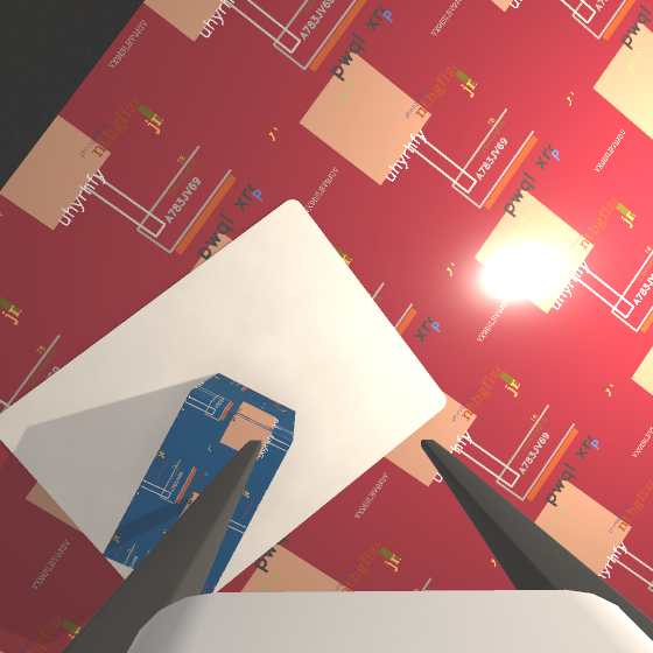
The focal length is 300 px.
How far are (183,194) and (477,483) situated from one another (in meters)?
0.305

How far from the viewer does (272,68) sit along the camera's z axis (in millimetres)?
275

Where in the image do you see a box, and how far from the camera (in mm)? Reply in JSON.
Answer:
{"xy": [197, 461], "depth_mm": 207}

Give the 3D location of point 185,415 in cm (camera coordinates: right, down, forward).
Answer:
(-9.7, 6.2, 20.6)

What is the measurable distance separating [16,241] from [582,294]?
0.538 meters

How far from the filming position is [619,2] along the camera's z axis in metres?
0.300

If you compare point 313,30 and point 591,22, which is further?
point 591,22

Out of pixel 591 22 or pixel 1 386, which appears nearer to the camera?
pixel 1 386

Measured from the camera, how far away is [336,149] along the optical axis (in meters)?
0.282

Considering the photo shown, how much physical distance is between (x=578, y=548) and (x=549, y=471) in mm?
89

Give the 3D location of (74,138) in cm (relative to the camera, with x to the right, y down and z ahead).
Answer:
(-22.4, -16.7, 26.3)

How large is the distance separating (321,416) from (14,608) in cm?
32.4

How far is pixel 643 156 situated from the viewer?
1.005 ft

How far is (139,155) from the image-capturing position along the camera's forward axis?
0.879ft

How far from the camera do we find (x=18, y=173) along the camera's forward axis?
0.854ft

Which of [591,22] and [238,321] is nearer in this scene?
[238,321]

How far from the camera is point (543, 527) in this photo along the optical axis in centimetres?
30.7

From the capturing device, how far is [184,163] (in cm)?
27.1
